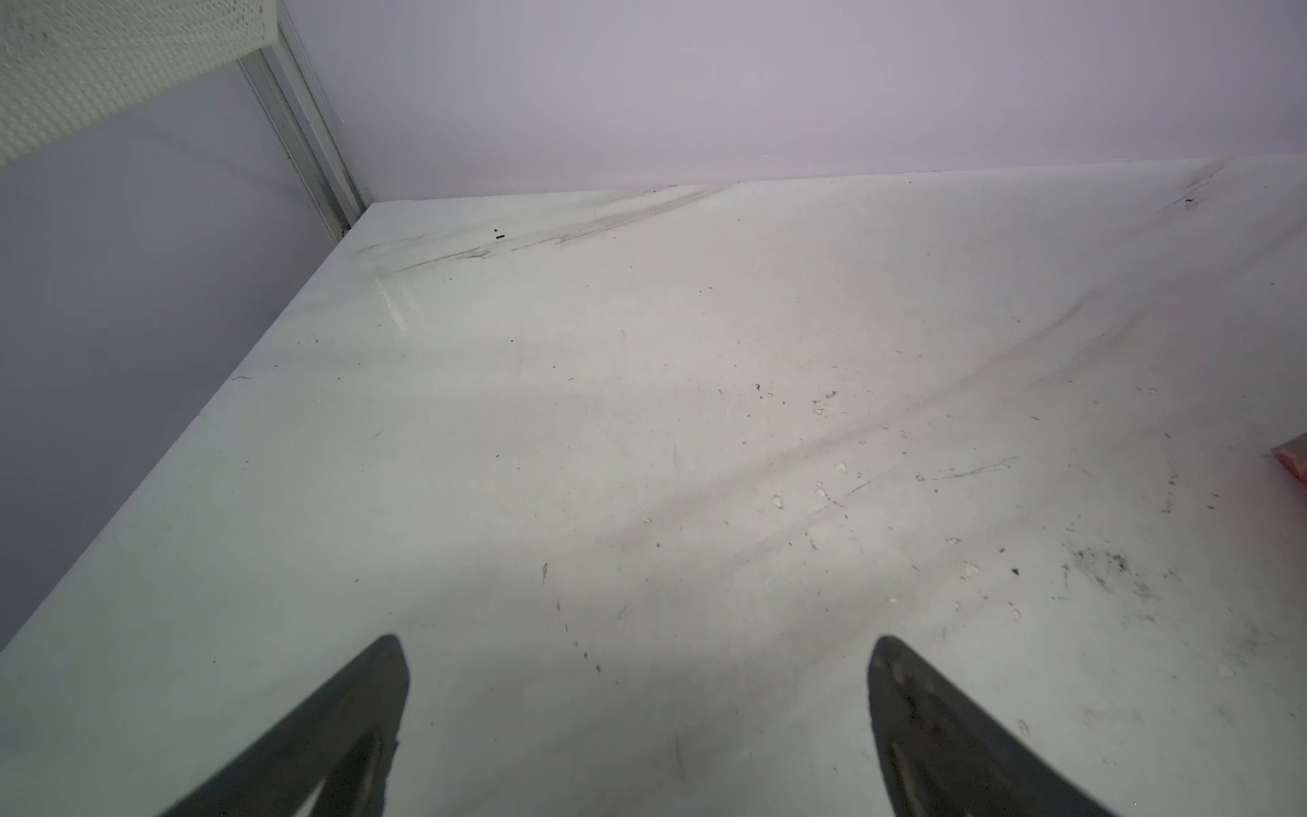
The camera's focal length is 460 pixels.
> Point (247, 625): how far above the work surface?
0.0 cm.
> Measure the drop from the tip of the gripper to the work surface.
6.5 cm.
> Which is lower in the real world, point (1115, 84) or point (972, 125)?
Point (972, 125).
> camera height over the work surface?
16.9 cm.
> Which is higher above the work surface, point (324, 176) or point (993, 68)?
Point (993, 68).
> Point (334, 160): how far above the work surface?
2.8 cm.
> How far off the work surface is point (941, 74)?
5.5 cm.
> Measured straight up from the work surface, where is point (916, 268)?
0.0 cm.
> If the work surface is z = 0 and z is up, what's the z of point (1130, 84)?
4.0 cm.
